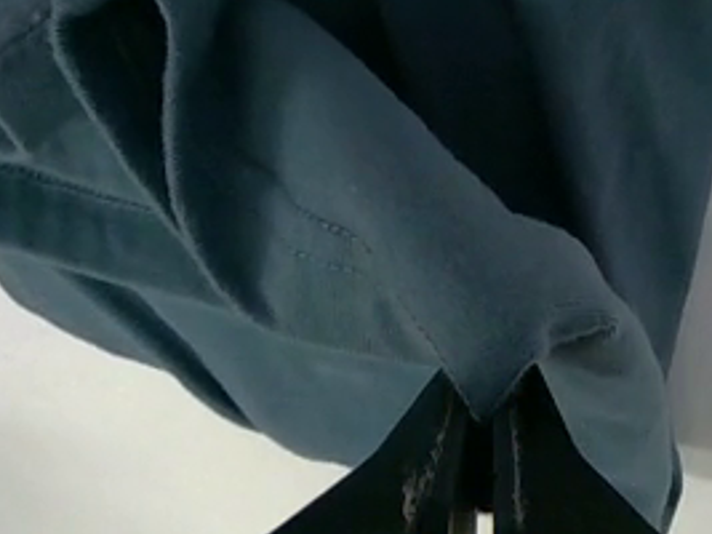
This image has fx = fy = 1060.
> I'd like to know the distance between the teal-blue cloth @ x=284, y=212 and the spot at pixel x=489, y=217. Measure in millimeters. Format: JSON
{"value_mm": 40}
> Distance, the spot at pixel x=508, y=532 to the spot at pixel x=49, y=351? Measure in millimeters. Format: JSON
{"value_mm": 337}
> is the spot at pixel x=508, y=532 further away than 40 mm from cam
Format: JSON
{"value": true}
